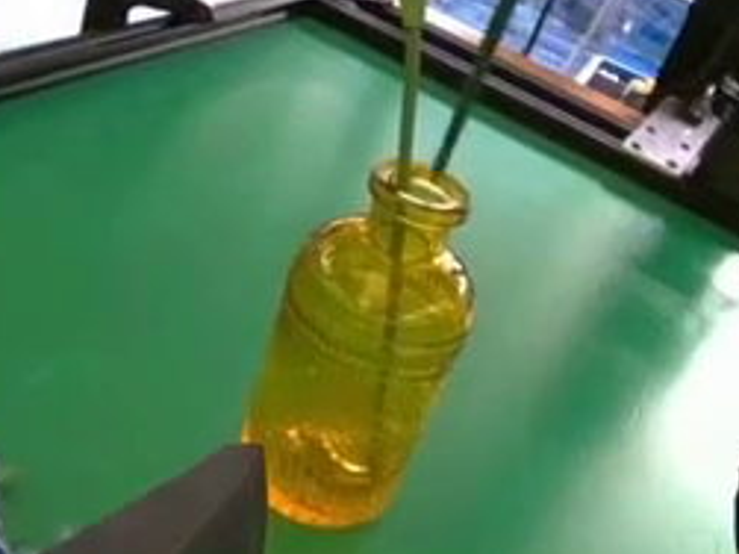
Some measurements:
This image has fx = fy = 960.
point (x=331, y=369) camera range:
0.32 m
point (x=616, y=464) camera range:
0.45 m
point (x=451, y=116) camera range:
0.74 m
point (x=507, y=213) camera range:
0.64 m
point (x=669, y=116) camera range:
0.83 m
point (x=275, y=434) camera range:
0.35 m
